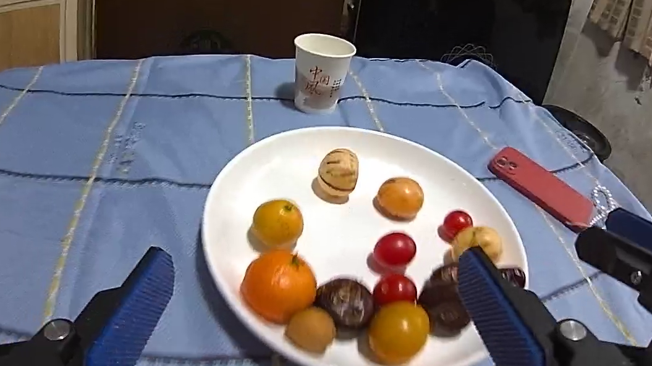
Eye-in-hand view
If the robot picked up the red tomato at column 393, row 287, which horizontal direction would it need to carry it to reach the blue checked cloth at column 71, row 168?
Left.
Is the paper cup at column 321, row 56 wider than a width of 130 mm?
Nope.
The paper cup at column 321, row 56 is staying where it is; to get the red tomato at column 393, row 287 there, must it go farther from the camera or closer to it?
Farther.
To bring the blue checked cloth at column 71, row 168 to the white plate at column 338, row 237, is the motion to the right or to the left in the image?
Right.
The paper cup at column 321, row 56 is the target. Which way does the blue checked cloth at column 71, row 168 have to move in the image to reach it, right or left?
Right.
